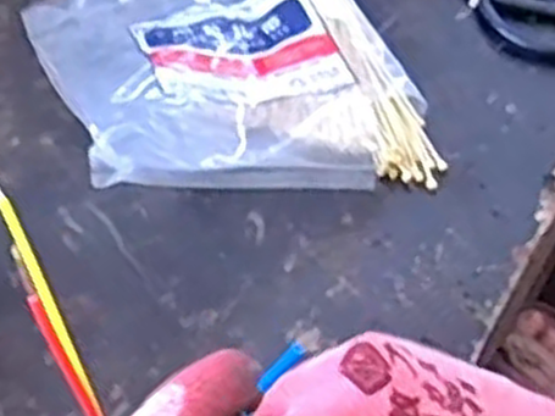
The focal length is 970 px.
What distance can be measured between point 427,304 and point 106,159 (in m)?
0.177

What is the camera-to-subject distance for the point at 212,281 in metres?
0.516

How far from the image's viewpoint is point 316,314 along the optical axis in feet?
1.624

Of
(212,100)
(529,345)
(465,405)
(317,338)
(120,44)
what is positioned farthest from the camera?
(529,345)

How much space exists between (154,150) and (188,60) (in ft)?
0.337

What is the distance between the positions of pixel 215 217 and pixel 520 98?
0.198 meters

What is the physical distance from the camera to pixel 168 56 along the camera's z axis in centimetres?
56.7

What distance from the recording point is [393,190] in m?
0.543

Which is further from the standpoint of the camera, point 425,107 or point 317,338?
point 425,107

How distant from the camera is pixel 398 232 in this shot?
0.527m

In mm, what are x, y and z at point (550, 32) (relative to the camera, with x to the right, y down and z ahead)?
(174, -112, 610)

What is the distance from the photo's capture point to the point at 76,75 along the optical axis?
0.583 metres

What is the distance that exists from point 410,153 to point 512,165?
5.8 cm

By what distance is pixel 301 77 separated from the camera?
57.3 centimetres

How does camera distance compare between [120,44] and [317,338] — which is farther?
[120,44]

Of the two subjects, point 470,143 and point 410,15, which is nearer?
point 470,143

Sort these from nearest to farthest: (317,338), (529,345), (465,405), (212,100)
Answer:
(465,405)
(317,338)
(212,100)
(529,345)

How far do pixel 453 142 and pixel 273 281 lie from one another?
13.8cm

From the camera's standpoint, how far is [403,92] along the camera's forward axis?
57.4 cm

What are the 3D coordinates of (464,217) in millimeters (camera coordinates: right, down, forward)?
(102, 5, 528)

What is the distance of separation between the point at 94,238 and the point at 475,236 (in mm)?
208

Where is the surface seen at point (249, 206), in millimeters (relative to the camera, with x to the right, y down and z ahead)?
(-16, -1, 541)

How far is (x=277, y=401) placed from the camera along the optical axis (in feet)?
0.866
